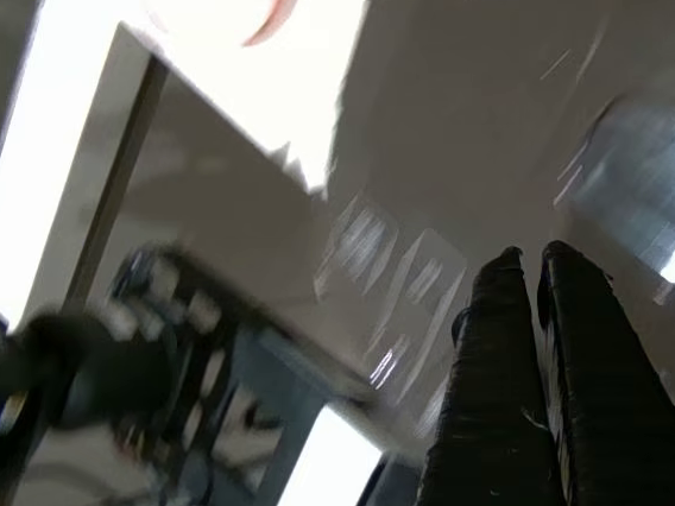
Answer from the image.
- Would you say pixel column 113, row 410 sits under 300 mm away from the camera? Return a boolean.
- false
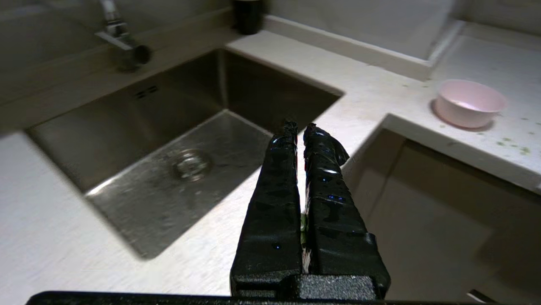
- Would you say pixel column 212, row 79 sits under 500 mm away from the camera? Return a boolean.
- false
